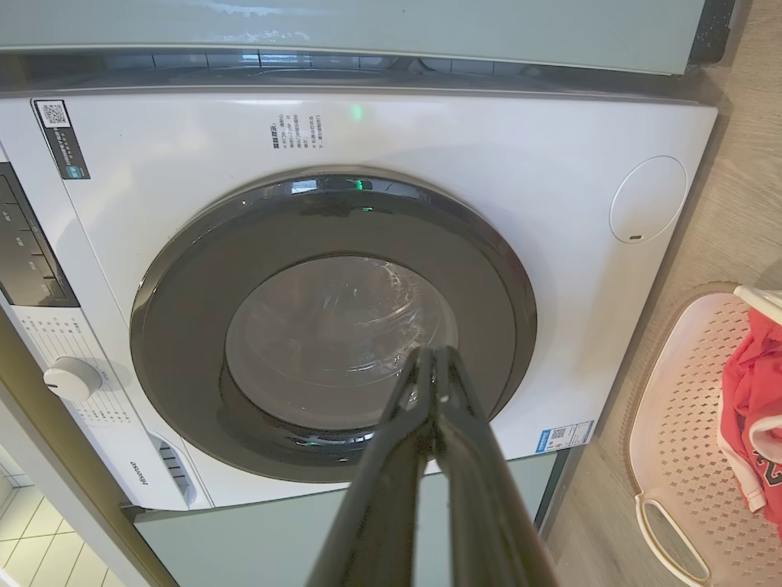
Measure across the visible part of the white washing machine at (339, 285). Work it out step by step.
True size ≈ 81.8 cm
Edges: (3, 306), (658, 266)
Size in pixels = √((658 − 3)² + (306 − 266)²) = 656 px
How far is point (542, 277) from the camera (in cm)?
53.5
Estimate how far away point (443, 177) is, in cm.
44.1
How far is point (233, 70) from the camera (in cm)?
38.7
